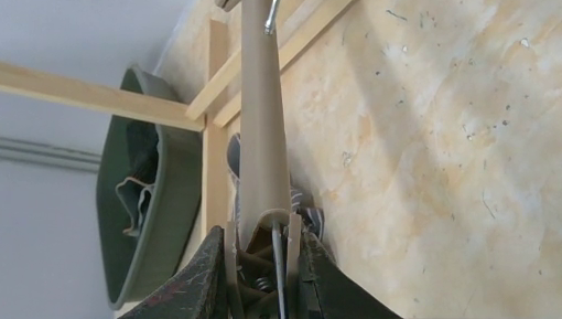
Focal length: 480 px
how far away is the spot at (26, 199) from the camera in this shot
91.2 centimetres.
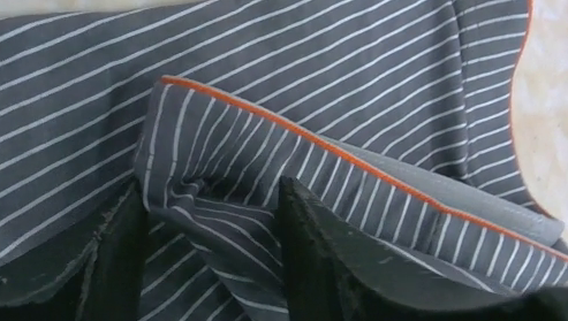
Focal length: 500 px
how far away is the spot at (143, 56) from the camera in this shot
14.3 centimetres.
